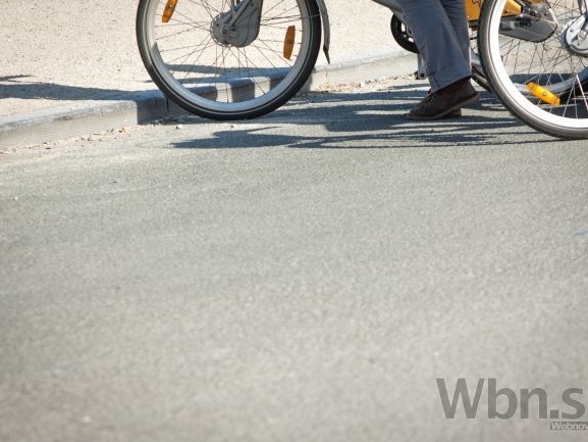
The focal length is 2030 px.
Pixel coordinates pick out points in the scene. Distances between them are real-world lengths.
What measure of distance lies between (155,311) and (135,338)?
0.40 metres

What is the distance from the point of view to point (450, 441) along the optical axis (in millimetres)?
4753

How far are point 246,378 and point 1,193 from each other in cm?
447

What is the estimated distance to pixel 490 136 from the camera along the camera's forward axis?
10981 millimetres

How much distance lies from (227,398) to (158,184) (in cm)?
455

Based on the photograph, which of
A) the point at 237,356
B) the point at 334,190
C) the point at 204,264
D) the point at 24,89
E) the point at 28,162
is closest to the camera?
the point at 237,356

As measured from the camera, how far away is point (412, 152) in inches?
410

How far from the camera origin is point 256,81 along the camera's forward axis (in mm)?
14063

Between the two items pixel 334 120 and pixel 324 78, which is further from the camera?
pixel 324 78

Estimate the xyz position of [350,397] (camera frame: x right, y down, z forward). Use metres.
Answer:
(0.14, 0.45, 5.14)

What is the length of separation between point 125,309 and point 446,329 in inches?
44.4

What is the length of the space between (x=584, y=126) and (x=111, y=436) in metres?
5.75

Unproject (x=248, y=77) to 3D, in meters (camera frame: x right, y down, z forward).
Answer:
(-0.32, -1.01, 14.24)

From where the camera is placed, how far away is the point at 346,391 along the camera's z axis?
17.1 ft

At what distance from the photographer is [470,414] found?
4.99m

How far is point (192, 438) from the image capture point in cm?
482

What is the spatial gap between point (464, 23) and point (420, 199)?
3027 millimetres

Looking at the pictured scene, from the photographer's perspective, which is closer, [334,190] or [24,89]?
[334,190]

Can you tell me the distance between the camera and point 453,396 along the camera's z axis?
515cm

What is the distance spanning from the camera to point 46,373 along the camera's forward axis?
5.62 m

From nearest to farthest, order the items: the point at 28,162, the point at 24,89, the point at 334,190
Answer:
the point at 334,190
the point at 28,162
the point at 24,89

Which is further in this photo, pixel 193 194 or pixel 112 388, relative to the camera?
pixel 193 194

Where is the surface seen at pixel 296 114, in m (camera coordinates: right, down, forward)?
(0.01, -0.68, 13.04)
